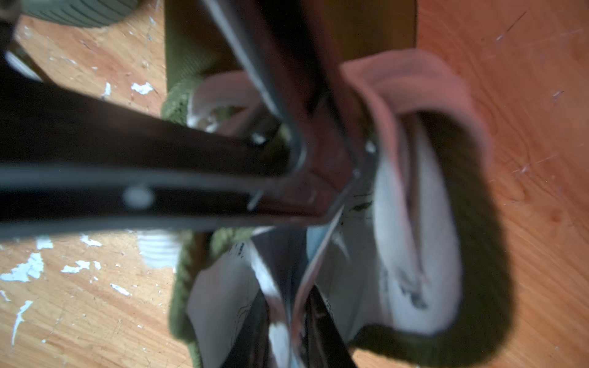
How much distance separates the camera from pixel column 514, row 343, in centimetres? A rough figure will do. Don't use digits. eighteen centimetres
How much distance separates the camera from pixel column 528, row 289, in centimetres? A rough figure will do. Don't use digits. sixteen centimetres
Is pixel column 76, row 329 or is pixel column 431, row 40 the farther one from the camera? pixel column 76, row 329
Along the viewing direction, how far away is pixel column 134, row 262, in centimetres? A rough figure will do. Don't use digits. fifteen centimetres
what depth is pixel column 435, row 17 at
Report lengths in centimetres. A rough figure will do. Don't use digits. eleven centimetres
